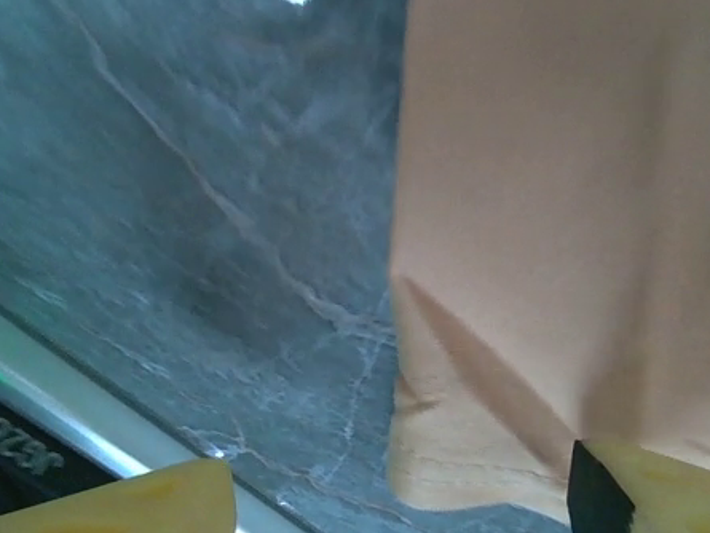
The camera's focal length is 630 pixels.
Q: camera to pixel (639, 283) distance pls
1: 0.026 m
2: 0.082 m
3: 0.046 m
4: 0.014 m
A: 2: 0.082 m
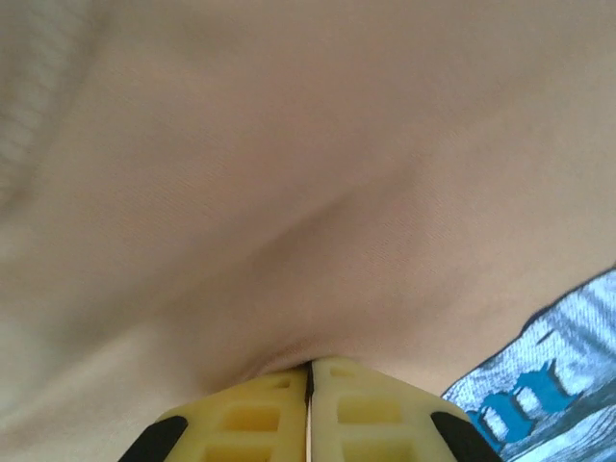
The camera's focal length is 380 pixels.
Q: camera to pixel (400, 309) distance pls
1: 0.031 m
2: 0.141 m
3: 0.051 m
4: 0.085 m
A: 4: 0.085 m
